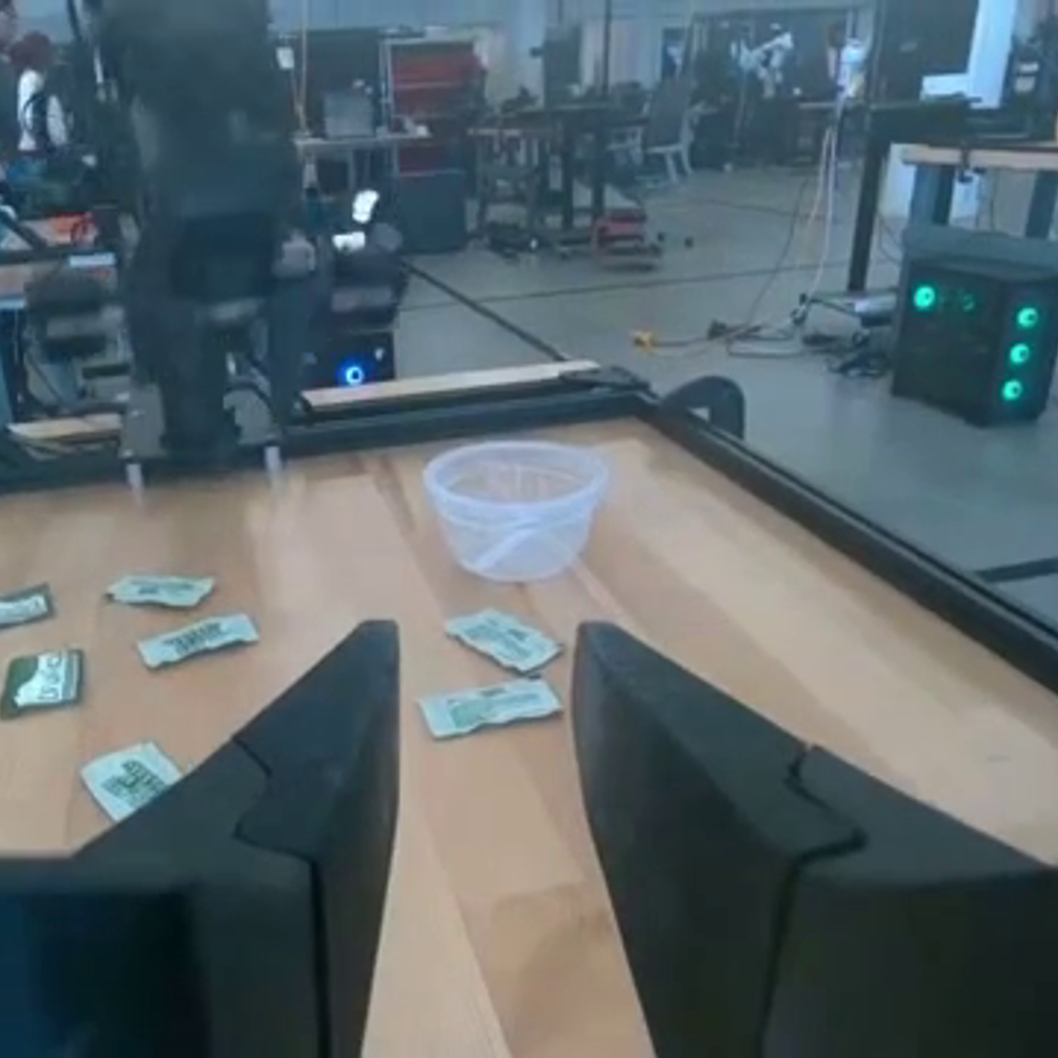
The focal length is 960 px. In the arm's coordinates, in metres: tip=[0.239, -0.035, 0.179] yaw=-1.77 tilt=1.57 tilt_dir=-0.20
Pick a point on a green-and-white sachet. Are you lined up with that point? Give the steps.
Green-and-white sachet: at (506, 703)
Spot straight below the gripper: below the image
Gap right in the image ≈ 0.028 m
Gap up in the image ≈ 0.287 m
Image right, in the arm's axes = (cos(yaw), sin(yaw)) = (cos(-1.77), sin(-1.77)) = (-0.198, -0.980)
Image up, in the arm's axes = (-sin(yaw), cos(yaw)) = (0.980, -0.198)
Move = gap right × image right + gap up × image up = 0.028 × (-0.198, -0.980) + 0.287 × (0.980, -0.198) = (0.276, -0.084) m
Goal = tip + move = (0.239, -0.035) + (0.276, -0.084) = (0.515, -0.119) m
Distance to move = √(0.276² + (-0.084)²) = 0.288 m
Lined up (within 0.02 m)? 0.288 ≥ 0.02, so no
